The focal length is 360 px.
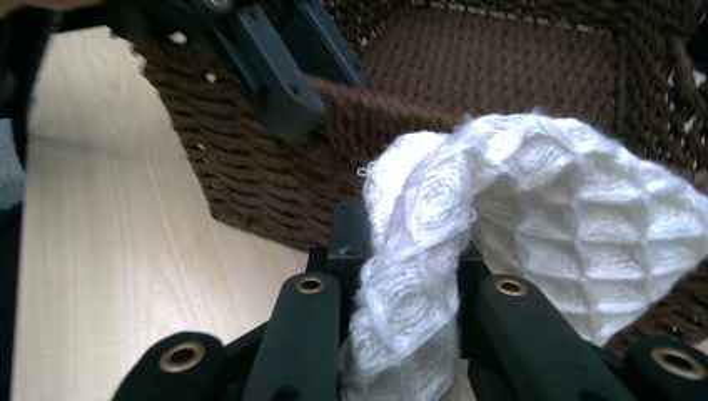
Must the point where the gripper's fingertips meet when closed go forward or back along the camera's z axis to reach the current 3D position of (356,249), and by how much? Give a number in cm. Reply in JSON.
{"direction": "back", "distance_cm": 3.2}

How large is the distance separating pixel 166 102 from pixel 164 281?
0.344ft

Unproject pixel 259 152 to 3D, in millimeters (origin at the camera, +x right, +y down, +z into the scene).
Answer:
(-45, -23, 174)

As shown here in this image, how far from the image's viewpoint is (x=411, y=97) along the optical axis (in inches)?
12.86

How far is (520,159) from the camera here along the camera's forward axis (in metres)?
0.072

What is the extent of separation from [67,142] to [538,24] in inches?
19.29

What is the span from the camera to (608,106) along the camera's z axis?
32.1 cm

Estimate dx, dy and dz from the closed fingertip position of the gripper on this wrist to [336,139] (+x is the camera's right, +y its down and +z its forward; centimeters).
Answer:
(-1.5, -3.0, 2.7)

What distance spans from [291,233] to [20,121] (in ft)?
0.819

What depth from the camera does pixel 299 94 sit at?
4.62 inches

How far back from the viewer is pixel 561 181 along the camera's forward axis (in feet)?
0.247

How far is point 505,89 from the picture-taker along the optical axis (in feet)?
1.106

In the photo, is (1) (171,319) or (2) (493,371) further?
(1) (171,319)

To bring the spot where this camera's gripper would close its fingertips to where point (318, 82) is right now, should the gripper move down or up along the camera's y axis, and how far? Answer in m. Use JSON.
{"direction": "up", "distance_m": 0.047}

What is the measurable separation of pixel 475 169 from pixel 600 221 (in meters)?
0.033

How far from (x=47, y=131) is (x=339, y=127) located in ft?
0.974

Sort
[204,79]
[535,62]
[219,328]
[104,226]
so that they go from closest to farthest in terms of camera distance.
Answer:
[204,79] → [219,328] → [104,226] → [535,62]

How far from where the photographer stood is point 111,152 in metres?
0.281

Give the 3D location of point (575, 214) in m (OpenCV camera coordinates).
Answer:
(0.049, 0.003, 0.079)

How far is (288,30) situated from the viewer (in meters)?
0.137

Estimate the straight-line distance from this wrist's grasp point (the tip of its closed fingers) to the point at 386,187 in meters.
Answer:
0.030

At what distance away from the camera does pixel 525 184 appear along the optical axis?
76mm

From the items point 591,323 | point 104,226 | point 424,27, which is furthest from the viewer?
point 424,27

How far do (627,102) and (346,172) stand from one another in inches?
11.56

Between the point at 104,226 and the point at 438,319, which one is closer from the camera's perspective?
the point at 438,319

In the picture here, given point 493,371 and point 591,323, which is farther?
point 591,323

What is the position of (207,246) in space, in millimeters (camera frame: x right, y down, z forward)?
(-91, 29, 227)
